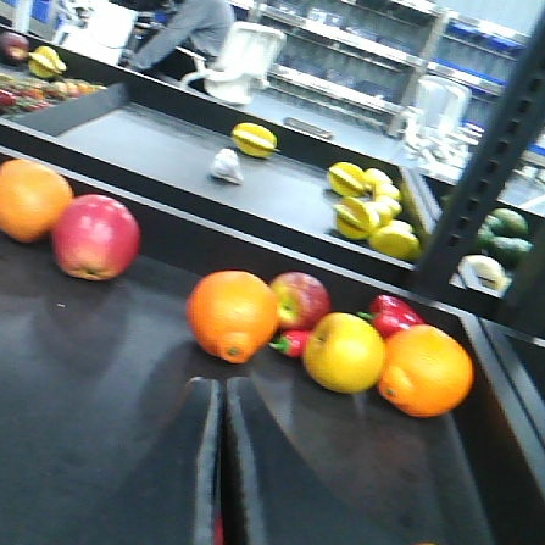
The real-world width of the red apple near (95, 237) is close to 9.3cm.
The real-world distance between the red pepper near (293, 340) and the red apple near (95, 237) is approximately 24.7cm.
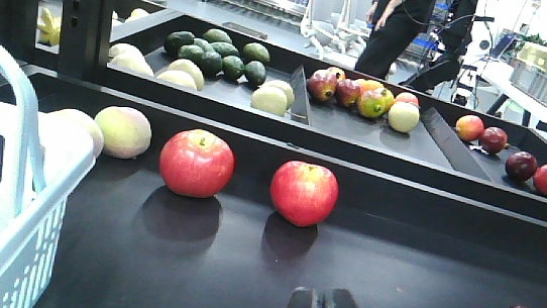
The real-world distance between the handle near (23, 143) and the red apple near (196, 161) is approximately 37.3cm.
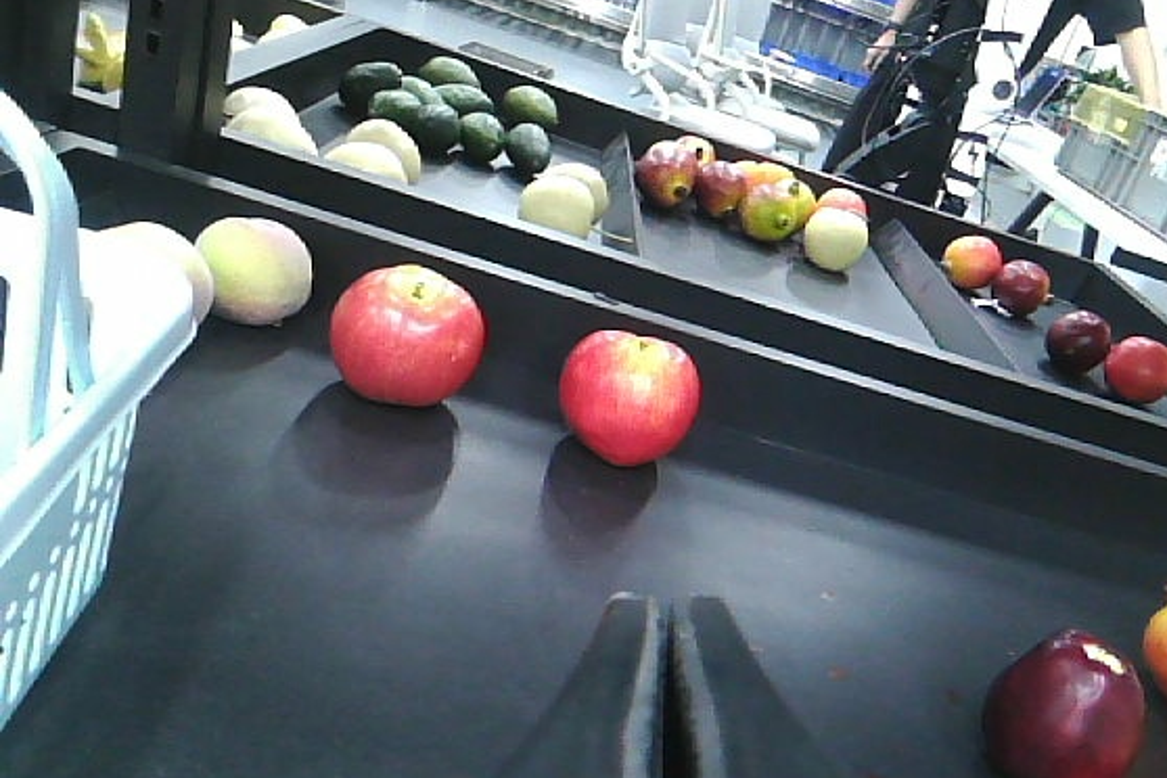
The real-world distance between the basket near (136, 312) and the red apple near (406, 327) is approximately 27.1cm.
